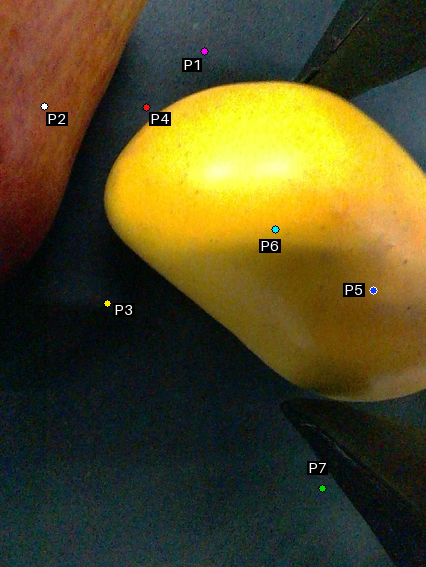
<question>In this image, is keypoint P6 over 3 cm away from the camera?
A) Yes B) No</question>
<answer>A)</answer>
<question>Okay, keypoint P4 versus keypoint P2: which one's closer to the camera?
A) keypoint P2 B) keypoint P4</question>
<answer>A)</answer>
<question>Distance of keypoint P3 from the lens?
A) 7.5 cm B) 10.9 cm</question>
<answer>B)</answer>
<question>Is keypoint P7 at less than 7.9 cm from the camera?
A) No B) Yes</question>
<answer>A)</answer>
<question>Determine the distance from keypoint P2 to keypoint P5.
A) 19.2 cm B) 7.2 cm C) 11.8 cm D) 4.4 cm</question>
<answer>B)</answer>
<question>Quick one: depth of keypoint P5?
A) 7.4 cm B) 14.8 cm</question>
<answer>A)</answer>
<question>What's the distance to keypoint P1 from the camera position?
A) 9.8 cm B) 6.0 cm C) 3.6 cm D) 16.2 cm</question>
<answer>A)</answer>
